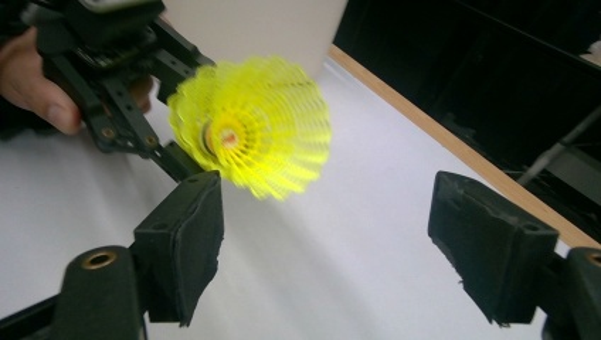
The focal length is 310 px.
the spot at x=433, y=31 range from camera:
134.5 centimetres
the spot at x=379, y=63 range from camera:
152.2 centimetres
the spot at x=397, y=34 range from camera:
141.9 centimetres
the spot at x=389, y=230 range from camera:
29.9 centimetres
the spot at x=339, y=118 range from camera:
42.6 centimetres
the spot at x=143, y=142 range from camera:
18.0 centimetres
